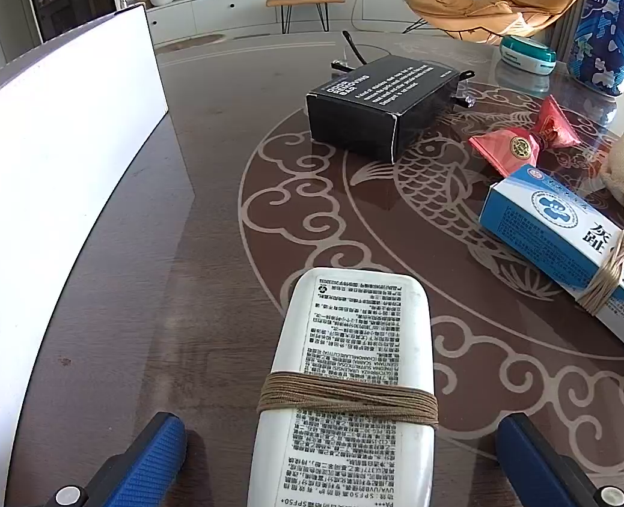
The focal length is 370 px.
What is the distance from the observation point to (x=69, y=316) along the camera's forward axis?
5.74 inches

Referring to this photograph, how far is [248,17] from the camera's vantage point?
2.254 meters

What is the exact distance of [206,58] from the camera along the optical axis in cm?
39.4

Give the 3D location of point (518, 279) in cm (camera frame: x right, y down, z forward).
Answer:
(8.9, 0.9, 14.3)

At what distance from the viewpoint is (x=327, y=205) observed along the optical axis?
180 millimetres

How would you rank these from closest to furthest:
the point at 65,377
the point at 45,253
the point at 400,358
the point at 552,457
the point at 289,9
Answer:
the point at 552,457 → the point at 400,358 → the point at 65,377 → the point at 45,253 → the point at 289,9

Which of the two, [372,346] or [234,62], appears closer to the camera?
[372,346]

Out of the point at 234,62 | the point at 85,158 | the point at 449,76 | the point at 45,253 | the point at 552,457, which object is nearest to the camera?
the point at 552,457

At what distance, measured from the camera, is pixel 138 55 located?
0.225 metres

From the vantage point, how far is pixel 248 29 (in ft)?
7.638

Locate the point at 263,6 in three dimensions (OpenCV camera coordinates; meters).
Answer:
(-0.372, -1.777, 2.201)

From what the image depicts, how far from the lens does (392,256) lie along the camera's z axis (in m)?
0.155

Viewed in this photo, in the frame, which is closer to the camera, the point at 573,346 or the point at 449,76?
the point at 573,346

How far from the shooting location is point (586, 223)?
13.2cm

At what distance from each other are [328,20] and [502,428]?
108.91 inches

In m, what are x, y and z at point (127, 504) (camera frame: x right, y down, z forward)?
(-0.046, 0.057, 0.065)

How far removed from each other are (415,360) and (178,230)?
0.130m

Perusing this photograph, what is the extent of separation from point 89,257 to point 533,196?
21.8 cm

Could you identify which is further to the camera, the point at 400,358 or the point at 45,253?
the point at 45,253

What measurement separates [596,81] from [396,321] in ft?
1.515

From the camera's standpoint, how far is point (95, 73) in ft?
0.585

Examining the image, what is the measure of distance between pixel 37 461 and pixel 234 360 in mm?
96

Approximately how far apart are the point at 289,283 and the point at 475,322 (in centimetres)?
7.5
